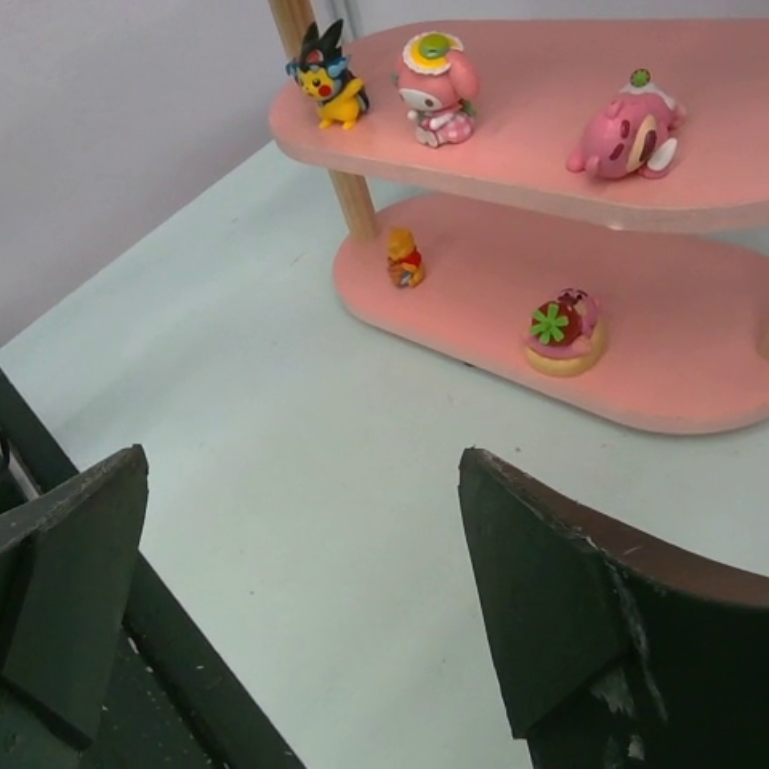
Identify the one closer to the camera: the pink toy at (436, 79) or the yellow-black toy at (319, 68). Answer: pink toy
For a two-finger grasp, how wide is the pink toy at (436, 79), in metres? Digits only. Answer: 0.041
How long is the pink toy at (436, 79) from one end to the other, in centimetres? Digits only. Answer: 6.2
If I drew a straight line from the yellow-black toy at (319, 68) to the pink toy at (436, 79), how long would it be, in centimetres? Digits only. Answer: 8.8
